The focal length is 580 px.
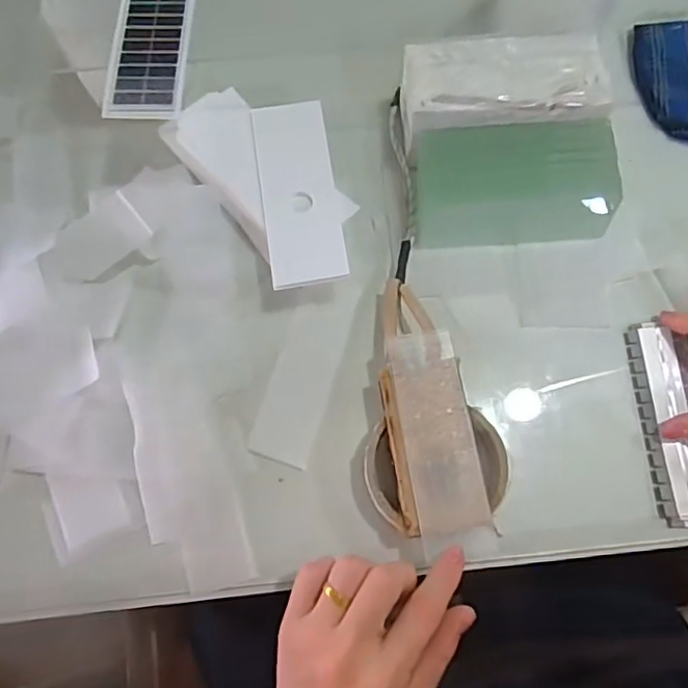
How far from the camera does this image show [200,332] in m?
0.415

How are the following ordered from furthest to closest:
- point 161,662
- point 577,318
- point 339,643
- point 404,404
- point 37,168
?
point 161,662 > point 37,168 > point 577,318 > point 404,404 > point 339,643

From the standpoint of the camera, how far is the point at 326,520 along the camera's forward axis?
1.274 ft

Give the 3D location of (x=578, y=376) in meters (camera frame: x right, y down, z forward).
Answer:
(0.164, 0.023, 0.409)

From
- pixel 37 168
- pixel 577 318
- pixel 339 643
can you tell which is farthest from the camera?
pixel 37 168

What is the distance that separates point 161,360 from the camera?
0.403 meters

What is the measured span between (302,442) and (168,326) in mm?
124

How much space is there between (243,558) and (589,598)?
0.308m

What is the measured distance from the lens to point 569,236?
433mm

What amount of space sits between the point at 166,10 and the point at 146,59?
0.042 meters

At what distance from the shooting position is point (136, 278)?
1.404ft

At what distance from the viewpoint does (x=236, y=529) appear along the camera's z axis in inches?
15.08

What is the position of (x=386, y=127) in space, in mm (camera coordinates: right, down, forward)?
(34, -175, 464)

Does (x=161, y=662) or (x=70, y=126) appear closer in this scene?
(x=70, y=126)

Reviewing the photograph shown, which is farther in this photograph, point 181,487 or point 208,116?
point 208,116

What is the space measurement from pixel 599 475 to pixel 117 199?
0.387 metres

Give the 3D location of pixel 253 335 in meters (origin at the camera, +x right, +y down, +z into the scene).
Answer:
(-0.066, -0.007, 0.423)

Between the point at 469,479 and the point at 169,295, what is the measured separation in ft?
0.791

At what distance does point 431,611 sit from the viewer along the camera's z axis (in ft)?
1.025

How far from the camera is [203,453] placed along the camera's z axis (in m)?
0.391

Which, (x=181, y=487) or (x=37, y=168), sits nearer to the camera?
(x=181, y=487)

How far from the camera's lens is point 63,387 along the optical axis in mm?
390

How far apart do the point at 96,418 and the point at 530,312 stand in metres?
0.309
